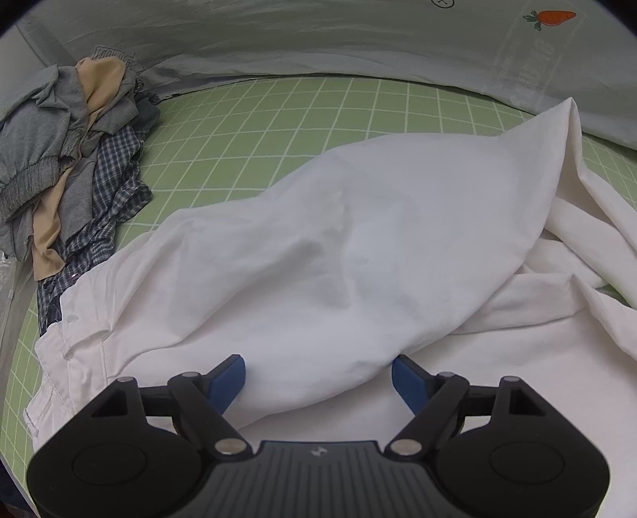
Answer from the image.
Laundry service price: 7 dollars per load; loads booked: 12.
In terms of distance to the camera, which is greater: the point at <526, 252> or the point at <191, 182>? The point at <191, 182>
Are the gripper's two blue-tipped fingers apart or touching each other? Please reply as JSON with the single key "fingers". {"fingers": "apart"}
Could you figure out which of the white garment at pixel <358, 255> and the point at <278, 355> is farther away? The white garment at pixel <358, 255>
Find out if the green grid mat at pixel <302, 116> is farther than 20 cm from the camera Yep
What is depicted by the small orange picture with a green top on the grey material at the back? A carrot
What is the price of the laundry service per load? The laundry service costs 7 dollars per load.
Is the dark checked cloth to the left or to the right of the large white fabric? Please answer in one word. Left
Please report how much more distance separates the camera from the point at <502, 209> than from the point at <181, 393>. Approx. 8.5 cm
